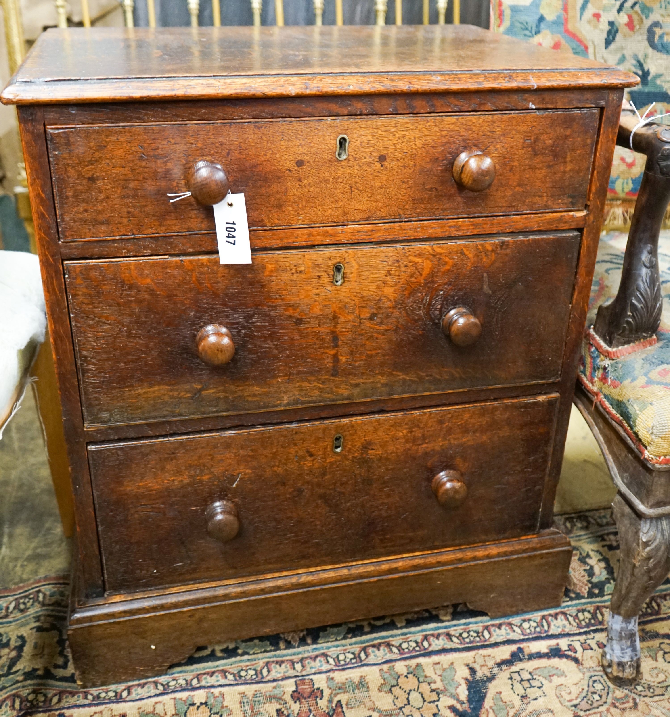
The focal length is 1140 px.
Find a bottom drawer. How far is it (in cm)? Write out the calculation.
Pixel: (318, 492)
Edge pixels: (100, 521), (548, 460)
Apparent span = √((548 - 100)² + (521 - 460)²) = 452 px
Actual span ≈ 50.4 cm
Distance from the camera = focal length × actual span / apparent span = 1140 × 50.4 / 452 = 127.1 cm
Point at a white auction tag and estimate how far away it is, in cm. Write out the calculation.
Pixel: (232, 230)
Edge pixels: (229, 194), (235, 263)
Apparent span = √((235 - 229)² + (263 - 194)²) = 69 px
Actual span ≈ 6.8 cm
Distance from the camera = focal length × actual span / apparent span = 1140 × 6.8 / 69 = 112.3 cm
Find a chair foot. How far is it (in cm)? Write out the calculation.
Pixel: (621, 650)
Edge pixels: (620, 615), (621, 686)
Apparent span = √((621 - 620)² + (686 - 615)²) = 71 px
Actual span ≈ 8.2 cm
Distance from the camera = focal length × actual span / apparent span = 1140 × 8.2 / 71 = 131.7 cm
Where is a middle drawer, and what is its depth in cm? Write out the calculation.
Pixel: (317, 325)
Edge pixels: (77, 346), (568, 303)
Apparent span = √((568 - 77)² + (346 - 303)²) = 493 px
Actual span ≈ 51.2 cm
Distance from the camera = focal length × actual span / apparent span = 1140 × 51.2 / 493 = 118.4 cm
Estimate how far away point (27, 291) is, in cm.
129.9
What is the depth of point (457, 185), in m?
1.15
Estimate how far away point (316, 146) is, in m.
1.10
